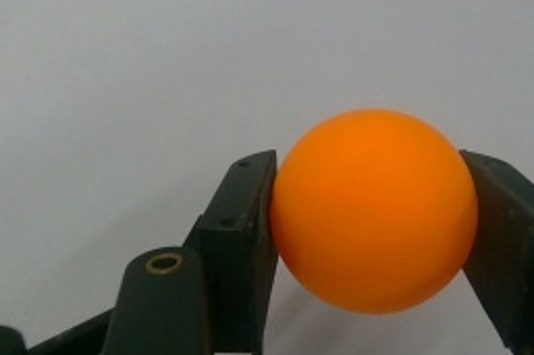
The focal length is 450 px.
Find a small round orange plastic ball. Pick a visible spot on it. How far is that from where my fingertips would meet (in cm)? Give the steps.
Where the fingertips would meet: at (360, 190), depth ≈ 11.2 cm
Small round orange plastic ball: at (372, 198), depth ≈ 8.2 cm
Ahead = object depth − fingertip depth = 8.2 − 11.2 = -3.0 cm
Right of the fingertips ≈ 0.0 cm
Down from the fingertips ≈ 0.1 cm
Distance = √(ahead² + right² + down²) = √((-3.0)² + 0.0² + 0.1²) = 3.0 cm
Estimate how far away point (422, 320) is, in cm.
13.7
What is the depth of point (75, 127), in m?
0.159
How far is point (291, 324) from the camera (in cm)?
13.3
